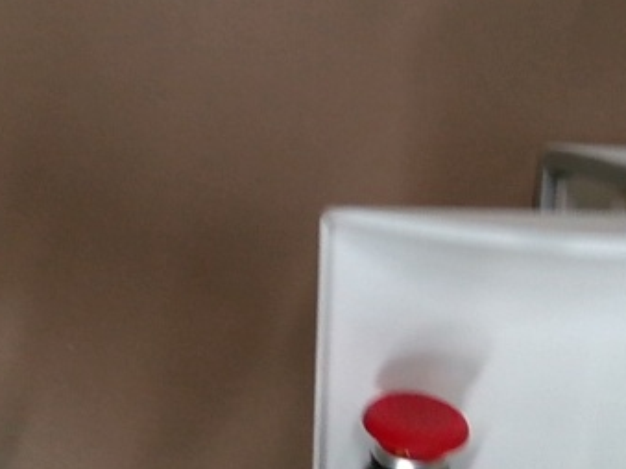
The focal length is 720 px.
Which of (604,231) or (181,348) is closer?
(604,231)

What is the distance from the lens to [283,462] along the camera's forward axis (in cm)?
45.3

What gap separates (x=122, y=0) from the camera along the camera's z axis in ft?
1.252

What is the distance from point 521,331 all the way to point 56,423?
0.304 m

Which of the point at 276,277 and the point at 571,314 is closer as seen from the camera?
the point at 571,314

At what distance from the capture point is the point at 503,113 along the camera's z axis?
40.6 centimetres

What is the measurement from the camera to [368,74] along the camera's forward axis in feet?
1.305

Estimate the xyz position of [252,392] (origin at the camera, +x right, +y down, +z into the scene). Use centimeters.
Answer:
(-3.8, 9.8, 44.0)

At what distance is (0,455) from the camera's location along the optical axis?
443mm

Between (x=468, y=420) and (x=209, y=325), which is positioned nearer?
(x=468, y=420)

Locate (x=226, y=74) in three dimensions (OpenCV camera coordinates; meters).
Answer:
(-0.048, -0.088, 0.394)

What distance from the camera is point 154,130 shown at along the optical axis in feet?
1.310

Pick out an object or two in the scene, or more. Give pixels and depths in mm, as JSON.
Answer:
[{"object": "pulled-out white drawer", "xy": [597, 351], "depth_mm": 268}]

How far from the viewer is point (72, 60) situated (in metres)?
0.387

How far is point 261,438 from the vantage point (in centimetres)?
44.8

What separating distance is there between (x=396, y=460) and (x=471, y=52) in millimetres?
238

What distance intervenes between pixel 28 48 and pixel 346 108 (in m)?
0.176

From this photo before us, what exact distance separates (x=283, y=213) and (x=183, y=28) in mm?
116
